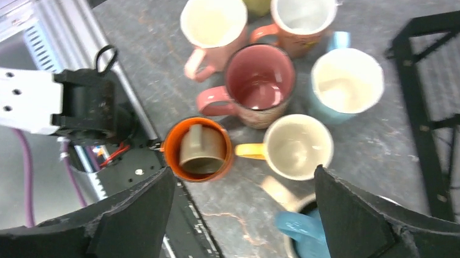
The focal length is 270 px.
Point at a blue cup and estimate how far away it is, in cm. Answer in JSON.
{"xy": [346, 88], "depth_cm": 35.9}
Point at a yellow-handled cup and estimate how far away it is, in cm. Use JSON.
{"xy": [296, 148], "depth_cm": 41.1}
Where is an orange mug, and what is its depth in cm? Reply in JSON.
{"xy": [302, 14], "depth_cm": 34.9}
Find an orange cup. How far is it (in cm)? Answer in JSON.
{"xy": [171, 147], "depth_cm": 35.7}
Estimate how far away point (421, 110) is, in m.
0.358
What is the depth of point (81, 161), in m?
0.436
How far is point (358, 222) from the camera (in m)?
0.092
